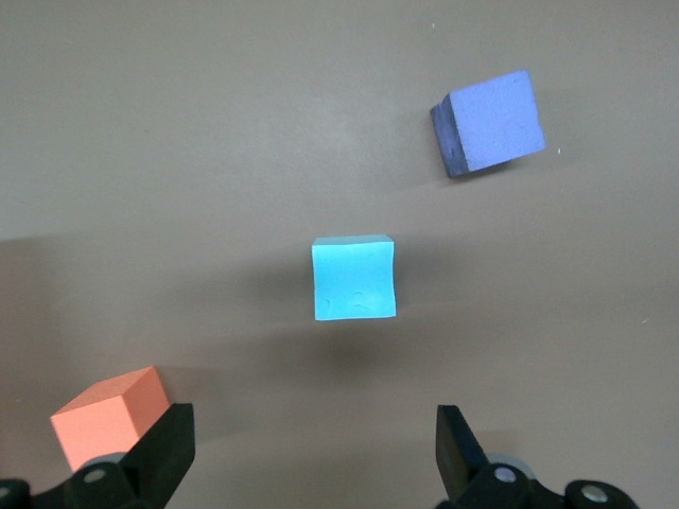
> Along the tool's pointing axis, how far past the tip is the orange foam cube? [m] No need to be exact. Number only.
0.15
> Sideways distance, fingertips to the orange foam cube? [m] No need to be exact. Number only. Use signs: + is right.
-0.17
